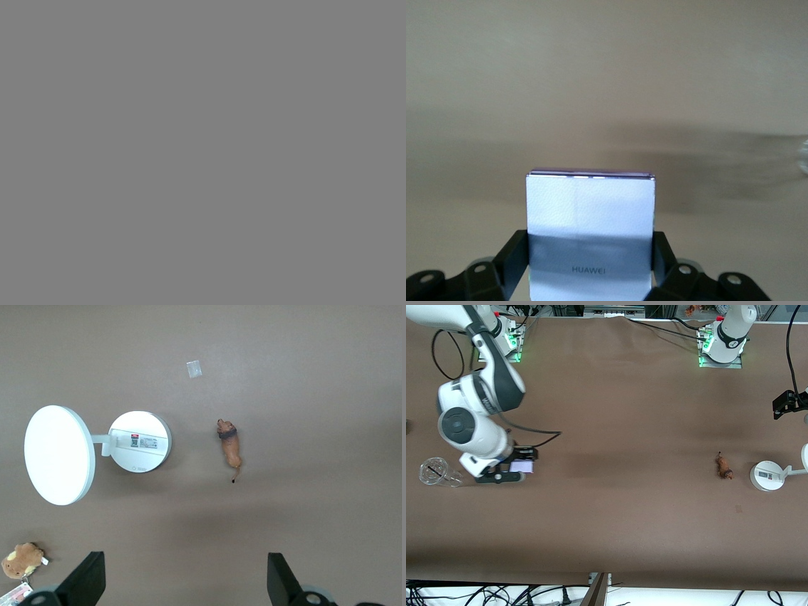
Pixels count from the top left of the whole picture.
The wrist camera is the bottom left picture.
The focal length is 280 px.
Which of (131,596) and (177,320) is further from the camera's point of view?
(131,596)

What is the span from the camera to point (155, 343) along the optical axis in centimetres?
52.9

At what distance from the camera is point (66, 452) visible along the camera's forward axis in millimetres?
318

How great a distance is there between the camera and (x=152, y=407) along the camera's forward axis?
0.547 meters

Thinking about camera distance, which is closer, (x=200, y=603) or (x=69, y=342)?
(x=69, y=342)

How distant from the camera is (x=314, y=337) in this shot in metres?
0.505

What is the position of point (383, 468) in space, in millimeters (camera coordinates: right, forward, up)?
(355, 527, -26)

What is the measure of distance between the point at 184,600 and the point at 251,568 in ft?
0.532

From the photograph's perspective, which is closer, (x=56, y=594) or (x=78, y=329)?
(x=56, y=594)

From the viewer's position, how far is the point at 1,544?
61.4 centimetres

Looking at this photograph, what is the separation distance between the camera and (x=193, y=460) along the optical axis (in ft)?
1.822

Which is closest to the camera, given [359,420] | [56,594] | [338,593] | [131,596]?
[56,594]

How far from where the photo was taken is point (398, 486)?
529mm

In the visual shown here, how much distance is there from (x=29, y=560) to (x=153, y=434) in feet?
1.260

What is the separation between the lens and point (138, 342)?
1.743 feet

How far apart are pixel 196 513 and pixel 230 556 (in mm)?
117

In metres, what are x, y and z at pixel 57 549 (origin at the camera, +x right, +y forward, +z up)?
(-0.314, 0.605, -0.205)

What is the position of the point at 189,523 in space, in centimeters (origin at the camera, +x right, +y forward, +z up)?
(-2.3, 57.4, -14.2)

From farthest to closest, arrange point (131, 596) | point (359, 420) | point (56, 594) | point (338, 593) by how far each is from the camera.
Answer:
point (131, 596) > point (338, 593) > point (359, 420) > point (56, 594)

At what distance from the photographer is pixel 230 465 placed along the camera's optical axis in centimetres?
55.1

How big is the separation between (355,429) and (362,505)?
15.2 centimetres

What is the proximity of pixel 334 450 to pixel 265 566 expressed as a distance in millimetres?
275

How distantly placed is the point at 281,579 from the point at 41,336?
62.2 cm
